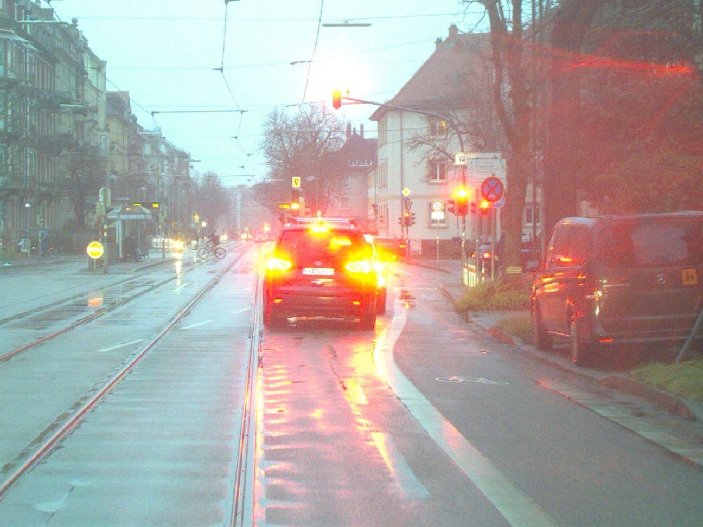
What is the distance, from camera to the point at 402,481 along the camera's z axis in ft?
38.5

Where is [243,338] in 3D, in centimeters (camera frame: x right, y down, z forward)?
(-160, 110, 2750)

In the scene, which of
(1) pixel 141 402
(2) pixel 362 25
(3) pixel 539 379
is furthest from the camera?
(2) pixel 362 25

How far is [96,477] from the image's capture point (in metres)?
11.7

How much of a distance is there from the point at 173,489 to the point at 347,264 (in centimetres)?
1899

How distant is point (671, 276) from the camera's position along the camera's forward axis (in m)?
22.3

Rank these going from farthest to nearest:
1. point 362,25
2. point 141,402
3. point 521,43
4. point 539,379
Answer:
point 362,25
point 521,43
point 539,379
point 141,402

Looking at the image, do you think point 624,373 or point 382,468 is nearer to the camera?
point 382,468

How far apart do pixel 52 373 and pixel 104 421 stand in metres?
5.02

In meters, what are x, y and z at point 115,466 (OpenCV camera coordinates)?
(-1.56, 1.34, 12.28)

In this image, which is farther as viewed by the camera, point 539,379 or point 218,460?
point 539,379

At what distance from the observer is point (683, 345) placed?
2235cm

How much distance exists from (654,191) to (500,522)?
103ft

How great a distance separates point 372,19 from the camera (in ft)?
208

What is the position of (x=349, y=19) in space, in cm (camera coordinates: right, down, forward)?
(-6, -827, 6349)

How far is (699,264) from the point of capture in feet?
73.1

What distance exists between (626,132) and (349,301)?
18841 mm

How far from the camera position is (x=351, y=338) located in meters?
27.7

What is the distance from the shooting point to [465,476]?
12.0m

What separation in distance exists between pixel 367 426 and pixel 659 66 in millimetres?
33633

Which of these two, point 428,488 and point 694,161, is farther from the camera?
point 694,161

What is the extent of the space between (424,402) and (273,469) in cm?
500

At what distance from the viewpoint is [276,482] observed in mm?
11492
